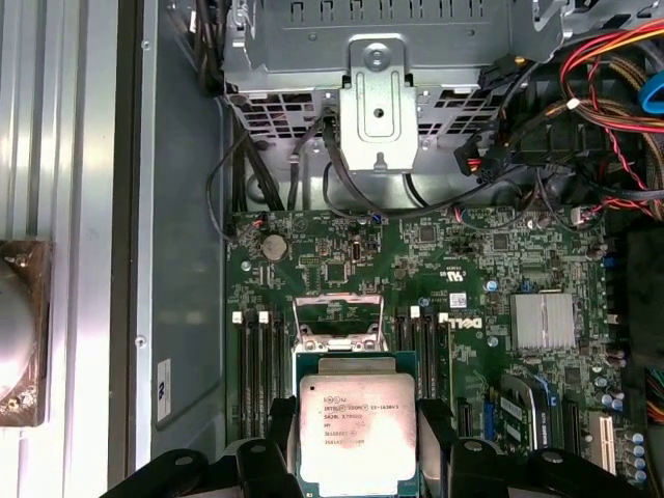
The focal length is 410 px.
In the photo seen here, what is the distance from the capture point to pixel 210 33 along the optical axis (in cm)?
24.2

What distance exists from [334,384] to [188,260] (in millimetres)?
142

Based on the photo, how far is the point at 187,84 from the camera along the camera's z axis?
25.1 centimetres

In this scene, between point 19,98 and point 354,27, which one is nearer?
point 354,27

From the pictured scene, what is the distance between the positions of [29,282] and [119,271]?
0.232 meters

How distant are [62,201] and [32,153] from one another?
0.176 ft

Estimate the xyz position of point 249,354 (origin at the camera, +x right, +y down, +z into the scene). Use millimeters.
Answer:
(-66, 79, 325)

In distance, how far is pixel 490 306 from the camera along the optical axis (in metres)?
0.324

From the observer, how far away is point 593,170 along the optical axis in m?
0.317

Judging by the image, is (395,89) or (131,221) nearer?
(131,221)

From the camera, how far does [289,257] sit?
332 mm

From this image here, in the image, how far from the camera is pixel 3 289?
329mm

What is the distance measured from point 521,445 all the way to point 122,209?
269mm

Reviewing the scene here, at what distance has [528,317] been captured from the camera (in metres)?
0.316

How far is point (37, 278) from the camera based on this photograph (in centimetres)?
34.7

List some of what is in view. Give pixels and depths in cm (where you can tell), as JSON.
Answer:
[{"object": "cpu", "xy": [358, 430], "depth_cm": 14.6}, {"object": "window", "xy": [337, 307]}]

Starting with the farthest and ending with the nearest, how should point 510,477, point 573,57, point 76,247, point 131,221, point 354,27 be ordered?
point 76,247, point 354,27, point 573,57, point 131,221, point 510,477

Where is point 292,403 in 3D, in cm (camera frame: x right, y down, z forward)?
(-1.4, 5.2, 14.5)
